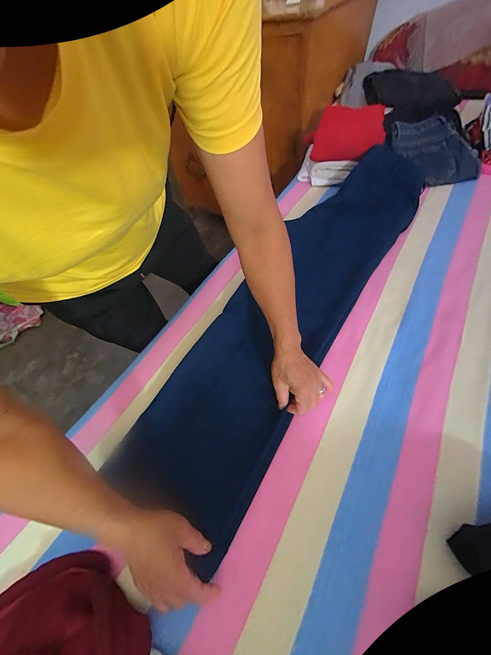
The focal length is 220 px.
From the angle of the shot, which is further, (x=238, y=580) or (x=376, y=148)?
(x=376, y=148)

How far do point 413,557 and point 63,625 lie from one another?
0.431 meters

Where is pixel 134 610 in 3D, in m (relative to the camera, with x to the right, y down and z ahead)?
(-0.137, 0.347, 0.272)

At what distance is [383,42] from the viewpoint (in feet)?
2.764

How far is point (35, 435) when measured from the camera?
0.788 ft

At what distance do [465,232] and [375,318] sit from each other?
38.2cm

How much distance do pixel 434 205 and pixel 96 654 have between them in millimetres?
1036

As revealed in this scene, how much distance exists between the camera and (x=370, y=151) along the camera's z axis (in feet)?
2.152

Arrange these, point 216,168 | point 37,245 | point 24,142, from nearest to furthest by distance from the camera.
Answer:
point 24,142 < point 37,245 < point 216,168

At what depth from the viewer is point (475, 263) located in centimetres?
52.2

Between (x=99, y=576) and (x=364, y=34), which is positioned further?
(x=364, y=34)

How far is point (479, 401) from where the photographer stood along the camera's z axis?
0.365m

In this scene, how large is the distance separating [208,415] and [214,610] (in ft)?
0.774

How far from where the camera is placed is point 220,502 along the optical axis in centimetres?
33.9

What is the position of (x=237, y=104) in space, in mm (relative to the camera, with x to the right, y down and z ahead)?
(-7, -191, 190)

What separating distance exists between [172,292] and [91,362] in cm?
65.5

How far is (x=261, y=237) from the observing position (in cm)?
29.7

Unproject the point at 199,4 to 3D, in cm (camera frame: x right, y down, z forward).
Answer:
(-2.9, -20.4, 14.0)

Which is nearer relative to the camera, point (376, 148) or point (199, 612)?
point (199, 612)

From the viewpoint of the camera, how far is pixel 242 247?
31.6cm

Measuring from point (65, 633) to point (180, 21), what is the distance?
571mm

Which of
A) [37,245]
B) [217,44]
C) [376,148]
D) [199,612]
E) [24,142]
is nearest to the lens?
[24,142]

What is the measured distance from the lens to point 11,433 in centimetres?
22.6
